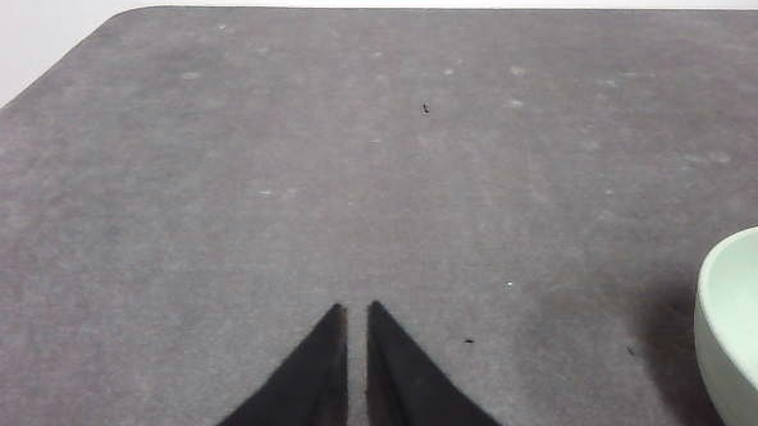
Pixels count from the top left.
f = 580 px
### so is the bowl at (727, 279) left of the tool tip or what
No

### how far ahead of the gripper tips is the bowl along its axis
The bowl is 107 mm ahead.

